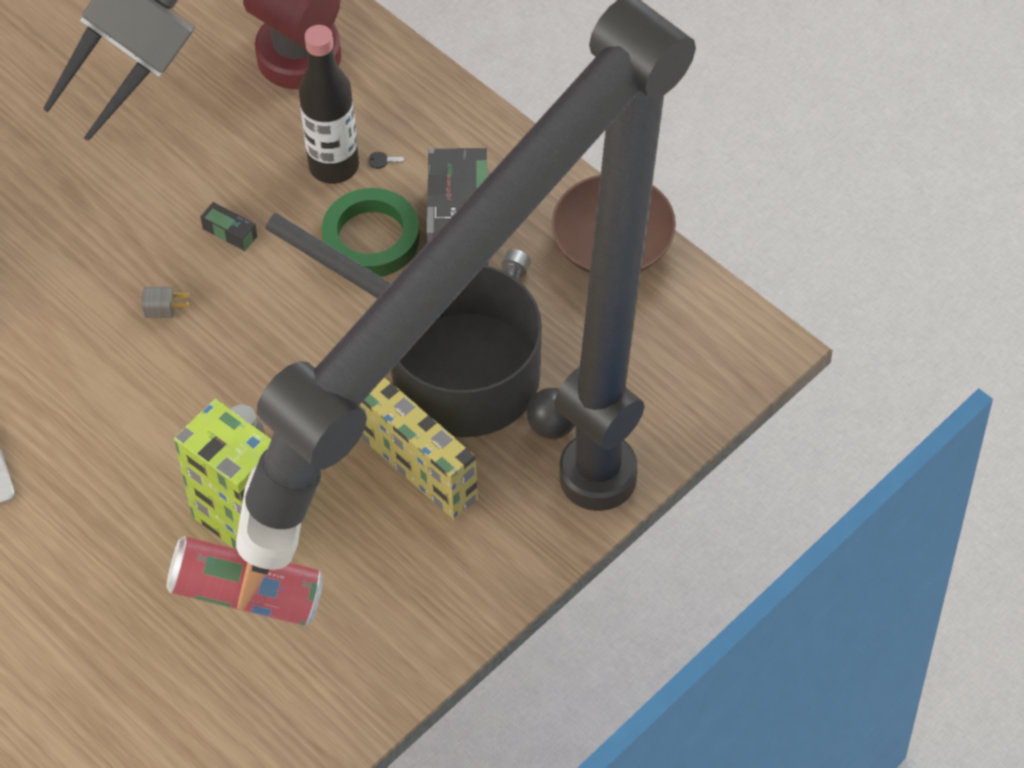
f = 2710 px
Along the viewing direction, how far away is the charger near x=161, y=302?
A) 3.04m
B) 6.42m
A
Could you estimate how far the pot near x=464, y=347 is from the camera?
A) 3.03m
B) 24.57m
C) 12.23m
D) 6.09m
A
Work out how far point x=473, y=485 is from the camera's viewpoint.
A) 5.76m
B) 1.46m
C) 2.90m
C
